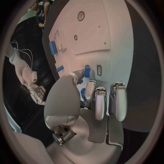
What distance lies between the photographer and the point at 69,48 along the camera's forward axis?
149 mm

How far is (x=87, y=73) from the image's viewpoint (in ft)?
0.440

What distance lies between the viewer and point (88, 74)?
136mm

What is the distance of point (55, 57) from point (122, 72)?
338 mm

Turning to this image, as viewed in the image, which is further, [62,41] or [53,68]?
[53,68]

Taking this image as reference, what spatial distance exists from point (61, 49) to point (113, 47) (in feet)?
0.536

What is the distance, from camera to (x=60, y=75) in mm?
291

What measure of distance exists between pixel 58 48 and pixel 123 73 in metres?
0.232

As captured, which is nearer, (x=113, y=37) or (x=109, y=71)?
(x=113, y=37)

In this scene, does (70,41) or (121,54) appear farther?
(70,41)

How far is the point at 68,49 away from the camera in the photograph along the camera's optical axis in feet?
0.509

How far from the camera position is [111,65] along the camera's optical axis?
0.097 m

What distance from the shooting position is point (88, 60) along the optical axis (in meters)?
0.128

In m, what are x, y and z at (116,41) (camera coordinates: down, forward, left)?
(-0.068, 0.066, -0.068)

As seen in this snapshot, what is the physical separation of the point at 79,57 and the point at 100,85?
0.328ft

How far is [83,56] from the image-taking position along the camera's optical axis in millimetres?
133

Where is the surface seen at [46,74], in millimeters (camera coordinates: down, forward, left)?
(-142, 836, 787)
